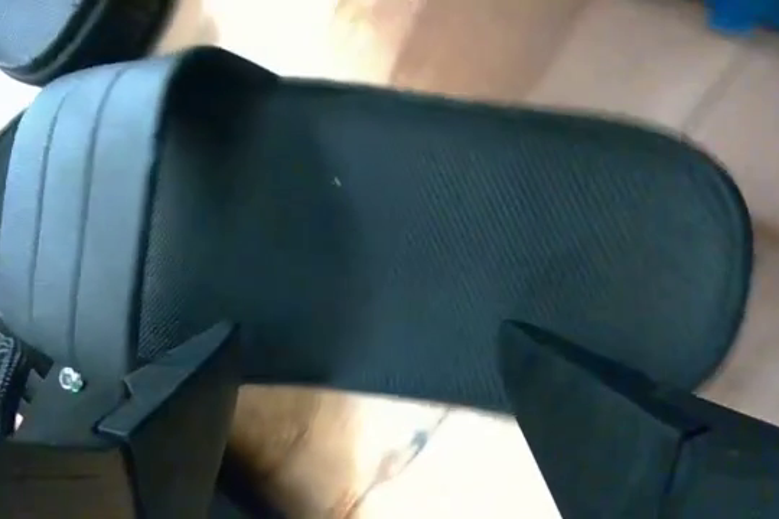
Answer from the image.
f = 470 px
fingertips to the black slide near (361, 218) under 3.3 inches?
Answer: yes
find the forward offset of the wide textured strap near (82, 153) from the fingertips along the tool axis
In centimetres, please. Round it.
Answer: approximately 2 centimetres
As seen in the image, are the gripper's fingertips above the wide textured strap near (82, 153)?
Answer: no
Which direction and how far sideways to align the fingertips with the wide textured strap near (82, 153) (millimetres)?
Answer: left: 74 millimetres
